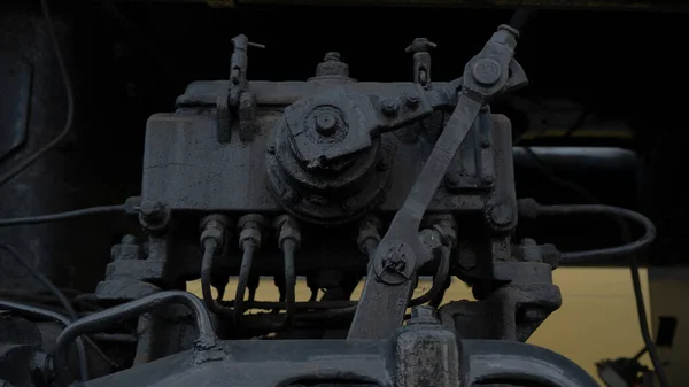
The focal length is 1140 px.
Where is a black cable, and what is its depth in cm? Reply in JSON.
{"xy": [608, 213], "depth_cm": 120.5}
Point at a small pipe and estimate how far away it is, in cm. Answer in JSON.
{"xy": [244, 279], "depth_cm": 100.0}
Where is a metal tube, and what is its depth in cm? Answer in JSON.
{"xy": [130, 314], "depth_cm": 86.8}
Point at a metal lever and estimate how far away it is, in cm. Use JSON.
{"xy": [433, 172], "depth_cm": 97.7}
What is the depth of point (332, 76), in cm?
110.1
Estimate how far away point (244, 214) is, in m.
1.050
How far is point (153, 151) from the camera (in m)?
1.063
